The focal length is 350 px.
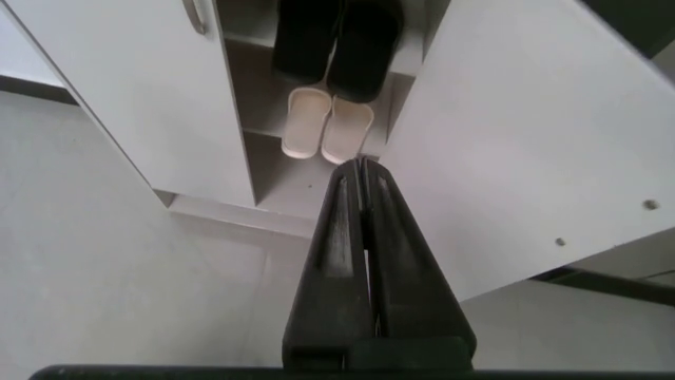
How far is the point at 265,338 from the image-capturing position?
0.830 metres

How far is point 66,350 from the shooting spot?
79.2 centimetres

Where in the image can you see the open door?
(526,138)

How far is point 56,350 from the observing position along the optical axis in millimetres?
790
